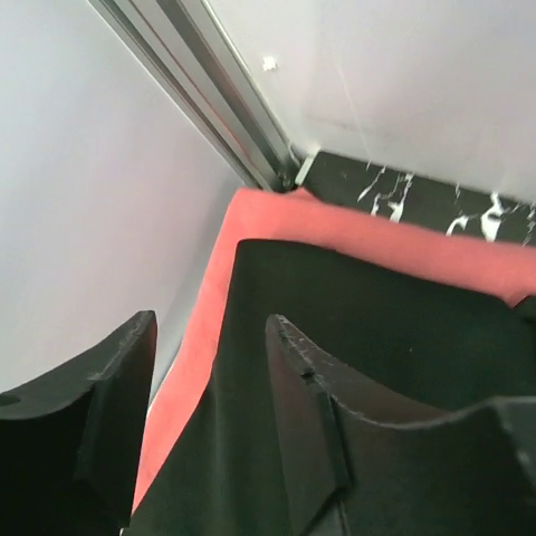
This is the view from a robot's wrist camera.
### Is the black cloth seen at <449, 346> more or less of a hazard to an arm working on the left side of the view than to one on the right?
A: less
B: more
A

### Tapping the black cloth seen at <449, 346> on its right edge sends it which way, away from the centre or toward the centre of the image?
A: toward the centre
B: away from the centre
A

